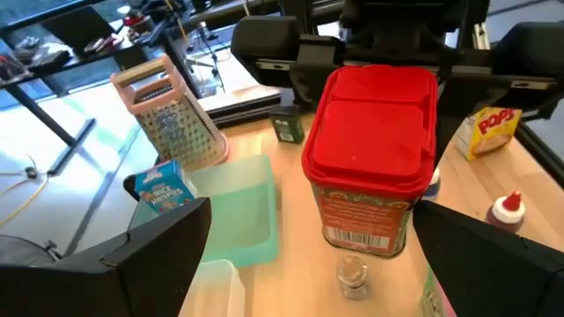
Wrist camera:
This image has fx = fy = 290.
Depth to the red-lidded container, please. approx. 10.8 centimeters
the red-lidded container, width approx. 4.8 centimeters
